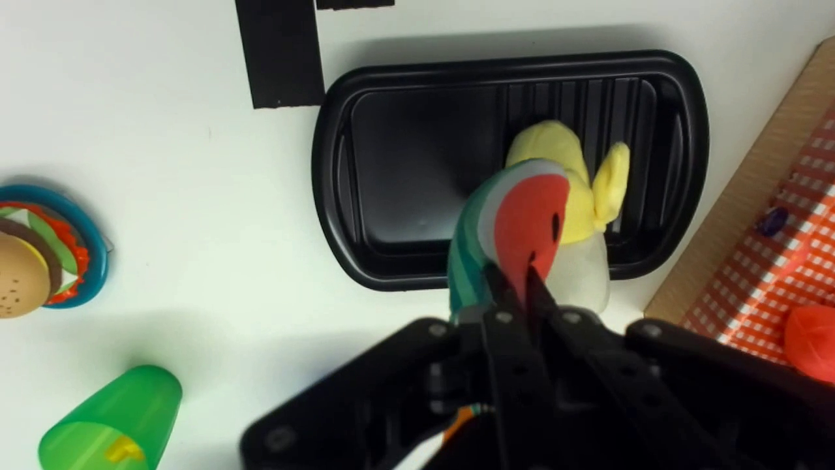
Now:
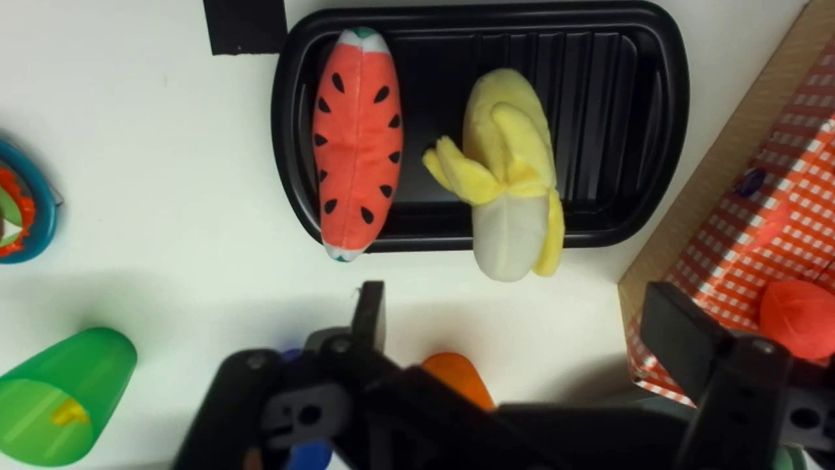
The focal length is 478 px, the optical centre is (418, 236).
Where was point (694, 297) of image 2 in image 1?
[721, 331]
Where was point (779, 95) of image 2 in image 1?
[796, 136]
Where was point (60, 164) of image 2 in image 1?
[112, 215]
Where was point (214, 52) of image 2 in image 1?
[255, 106]
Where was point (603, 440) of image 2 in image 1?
on the gripper
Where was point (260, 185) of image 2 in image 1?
[299, 229]
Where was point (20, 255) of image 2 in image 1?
[74, 300]
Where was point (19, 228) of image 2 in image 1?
[75, 276]
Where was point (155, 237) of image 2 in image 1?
[200, 279]
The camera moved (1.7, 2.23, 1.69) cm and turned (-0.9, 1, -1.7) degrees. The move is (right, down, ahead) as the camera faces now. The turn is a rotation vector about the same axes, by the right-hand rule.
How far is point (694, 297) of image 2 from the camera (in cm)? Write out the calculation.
Match in image 1: (721, 331)
Lens distortion: small
Corrected for the turn = (721, 331) rotated by (0.9, -1, 1.7) degrees = (706, 331)
Parallax in y = 331 - 297 = 34 px
Pixels from centre = 331 - 236 = 95 px
Depth = (focal length × move down - pixels from centre × move ahead) / parallax = (478 × 2.23 - 95 × 1.69) / 34 = (1065.94 - 160.55) / 34 = 905.39 / 34 = 26.6 cm
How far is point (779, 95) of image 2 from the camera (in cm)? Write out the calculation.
Match in image 1: (796, 136)
Lens distortion: small
Corrected for the turn = (796, 136) rotated by (0.9, -1, 1.7) degrees = (787, 141)
Parallax in y = 141 - 95 = 46 px
Pixels from centre = 141 - 236 = -95 px
Depth = (focal length × move down - pixels from centre × move ahead) / parallax = (478 × 2.23 - (-95) × 1.69) / 46 = (1065.94 - (-160.55)) / 46 = 1226.49 / 46 = 26.7 cm
